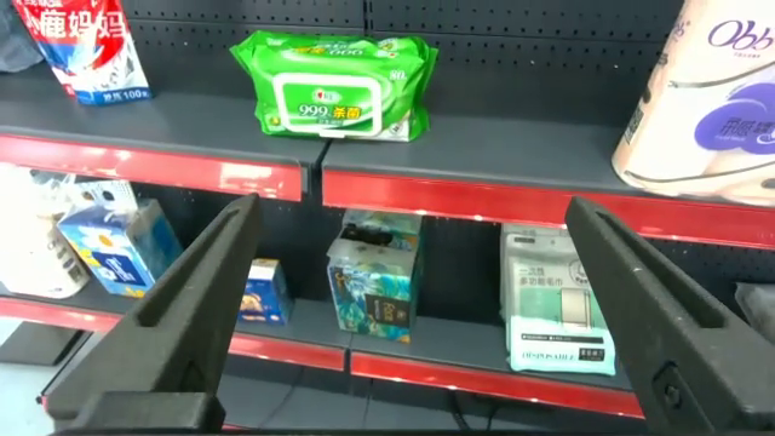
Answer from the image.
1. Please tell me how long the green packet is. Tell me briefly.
Looks like 18.3 cm.
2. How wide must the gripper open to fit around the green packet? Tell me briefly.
Around 11.2 cm across.
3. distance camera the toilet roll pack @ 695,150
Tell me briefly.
Depth: 36.1 cm.
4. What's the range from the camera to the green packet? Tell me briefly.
It's about 41.2 cm away.
